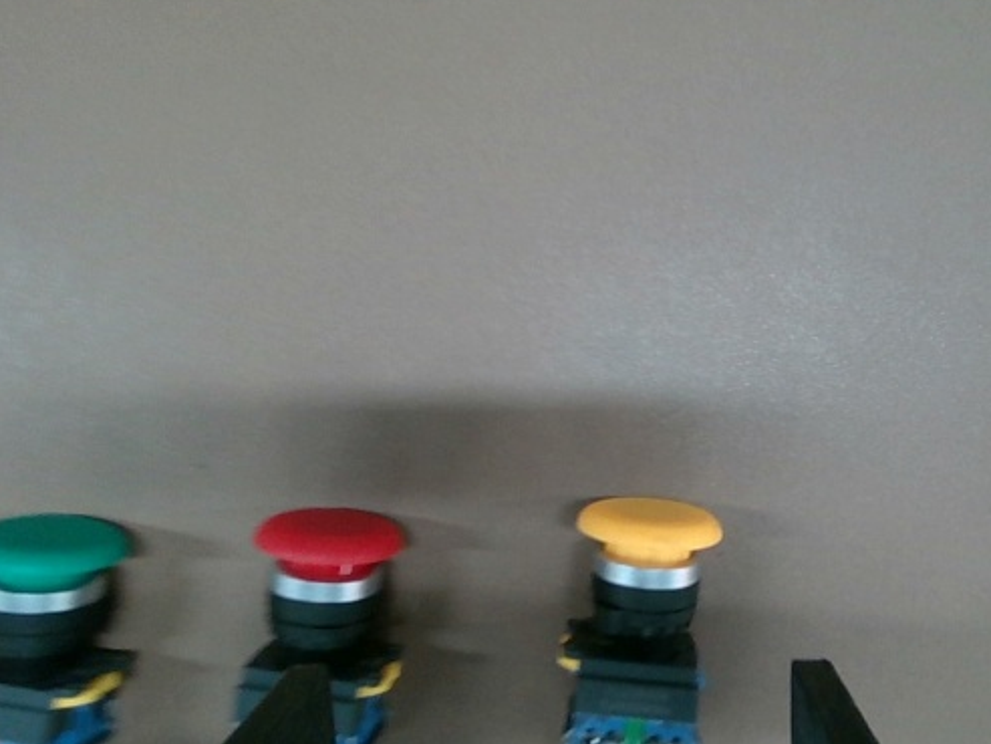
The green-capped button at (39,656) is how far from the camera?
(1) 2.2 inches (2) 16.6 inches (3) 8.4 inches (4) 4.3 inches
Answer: 3
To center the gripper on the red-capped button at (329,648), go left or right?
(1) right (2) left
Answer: 2
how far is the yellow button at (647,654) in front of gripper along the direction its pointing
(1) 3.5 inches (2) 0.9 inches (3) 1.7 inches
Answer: 3
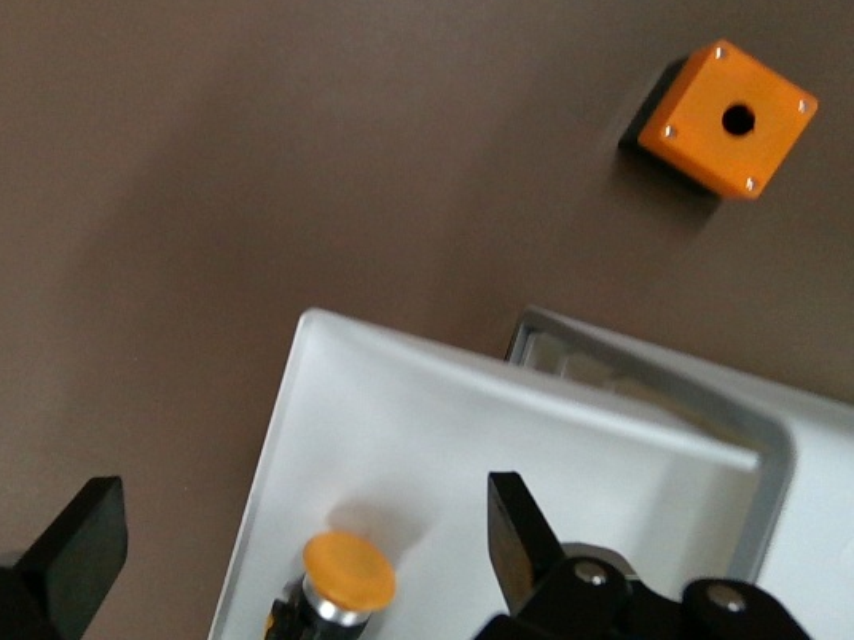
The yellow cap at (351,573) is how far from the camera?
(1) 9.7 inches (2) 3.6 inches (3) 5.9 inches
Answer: 1
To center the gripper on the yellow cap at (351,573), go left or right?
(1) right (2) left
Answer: 1
